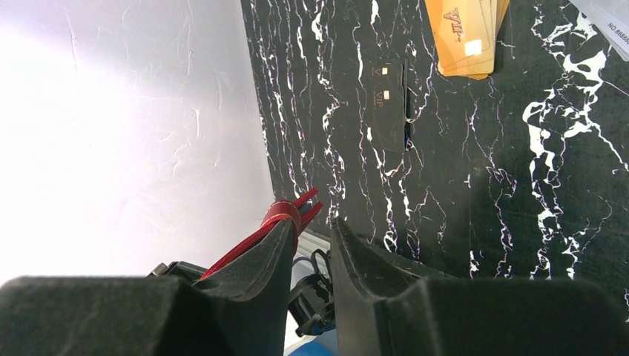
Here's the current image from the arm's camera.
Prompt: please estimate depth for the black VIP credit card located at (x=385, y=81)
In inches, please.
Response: About 16.6 in

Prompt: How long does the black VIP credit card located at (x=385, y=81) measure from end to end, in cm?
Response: About 11.9 cm

